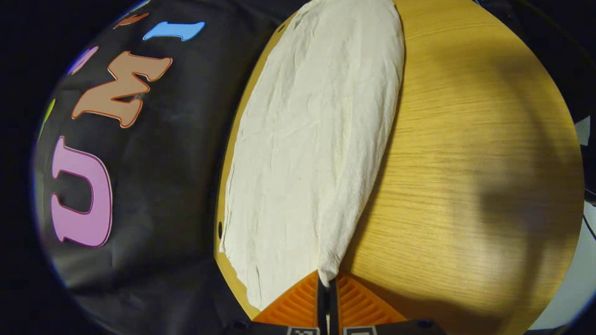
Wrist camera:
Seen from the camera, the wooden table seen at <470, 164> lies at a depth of three inches.
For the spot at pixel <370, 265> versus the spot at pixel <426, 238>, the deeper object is the spot at pixel <370, 265>.
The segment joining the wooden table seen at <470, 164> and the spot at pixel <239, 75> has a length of thirty-two inches.
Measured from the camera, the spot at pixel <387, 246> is four inches away.
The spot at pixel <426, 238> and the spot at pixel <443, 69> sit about five inches from each other.
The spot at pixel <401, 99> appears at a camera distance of four inches.
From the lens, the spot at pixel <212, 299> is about eighteen inches away.
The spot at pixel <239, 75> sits twenty-eight inches from the camera.
